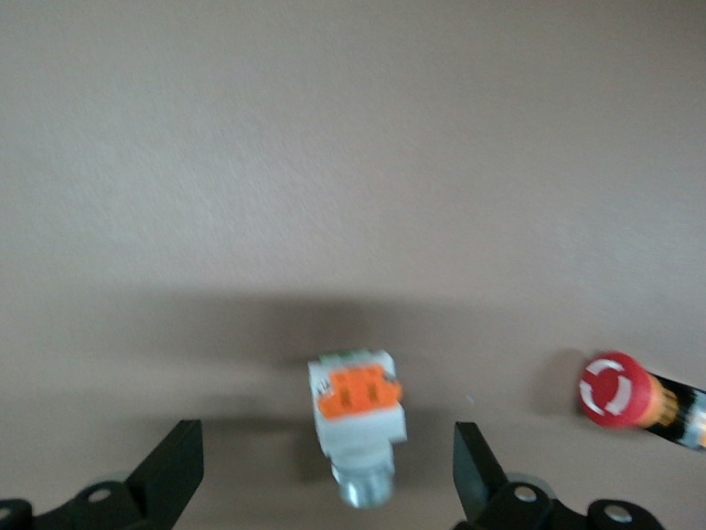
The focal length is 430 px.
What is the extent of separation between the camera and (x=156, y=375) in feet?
0.630

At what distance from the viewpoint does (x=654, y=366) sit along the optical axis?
24.5 centimetres

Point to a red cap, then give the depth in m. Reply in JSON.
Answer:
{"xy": [629, 395], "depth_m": 0.205}

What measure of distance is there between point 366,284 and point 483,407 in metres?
0.092

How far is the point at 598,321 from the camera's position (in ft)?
0.778

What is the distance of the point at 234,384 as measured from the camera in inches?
7.84

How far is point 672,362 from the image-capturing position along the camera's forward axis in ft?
0.811

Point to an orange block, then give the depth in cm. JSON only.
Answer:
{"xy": [355, 410], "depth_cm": 18.2}

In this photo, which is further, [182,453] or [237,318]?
[237,318]

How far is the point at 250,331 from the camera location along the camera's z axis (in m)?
0.200

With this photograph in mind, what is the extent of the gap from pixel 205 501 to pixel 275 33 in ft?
0.725

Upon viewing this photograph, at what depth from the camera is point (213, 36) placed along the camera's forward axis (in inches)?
7.58

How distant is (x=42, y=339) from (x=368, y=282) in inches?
5.75

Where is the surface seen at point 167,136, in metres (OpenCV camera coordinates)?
(-0.085, -0.060, 0.190)

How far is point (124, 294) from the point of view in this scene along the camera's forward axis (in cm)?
18.8

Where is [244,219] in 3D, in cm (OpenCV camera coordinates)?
(-5.2, -2.3, 19.8)

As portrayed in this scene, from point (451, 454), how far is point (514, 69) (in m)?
0.204

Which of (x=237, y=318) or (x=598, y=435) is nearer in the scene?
(x=237, y=318)

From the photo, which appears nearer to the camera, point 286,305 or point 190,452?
point 190,452
